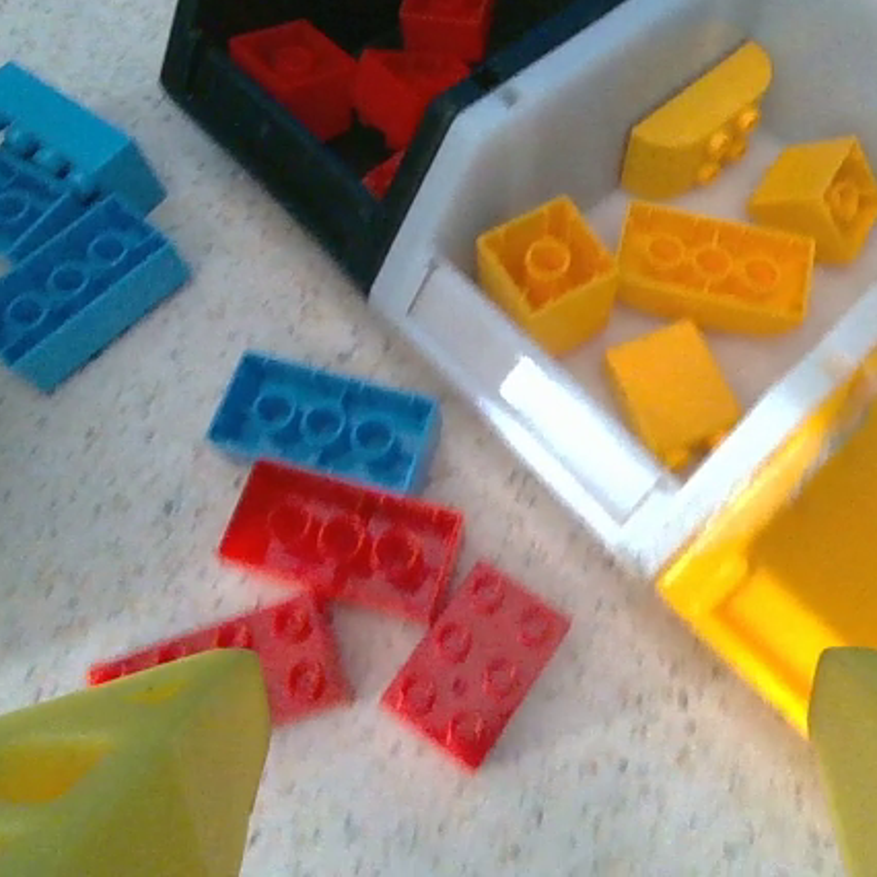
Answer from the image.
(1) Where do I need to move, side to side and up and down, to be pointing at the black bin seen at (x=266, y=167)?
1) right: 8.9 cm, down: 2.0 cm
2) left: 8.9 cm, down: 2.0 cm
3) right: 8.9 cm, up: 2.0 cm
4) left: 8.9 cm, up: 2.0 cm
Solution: 4) left: 8.9 cm, up: 2.0 cm
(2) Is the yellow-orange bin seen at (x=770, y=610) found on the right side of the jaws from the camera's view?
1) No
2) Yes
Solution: 2) Yes
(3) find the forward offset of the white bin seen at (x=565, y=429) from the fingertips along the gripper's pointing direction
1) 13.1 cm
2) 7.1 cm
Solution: 1) 13.1 cm
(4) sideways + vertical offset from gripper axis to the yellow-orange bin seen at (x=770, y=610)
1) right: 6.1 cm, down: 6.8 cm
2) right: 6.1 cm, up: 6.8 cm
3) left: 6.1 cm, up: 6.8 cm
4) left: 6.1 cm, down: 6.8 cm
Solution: 1) right: 6.1 cm, down: 6.8 cm
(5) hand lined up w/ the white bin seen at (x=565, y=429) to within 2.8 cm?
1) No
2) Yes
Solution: 1) No
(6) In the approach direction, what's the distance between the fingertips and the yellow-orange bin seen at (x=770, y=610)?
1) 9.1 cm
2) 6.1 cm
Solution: 1) 9.1 cm
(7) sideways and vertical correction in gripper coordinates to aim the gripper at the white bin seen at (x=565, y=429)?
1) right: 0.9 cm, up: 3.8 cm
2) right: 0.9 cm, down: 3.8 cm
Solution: 2) right: 0.9 cm, down: 3.8 cm
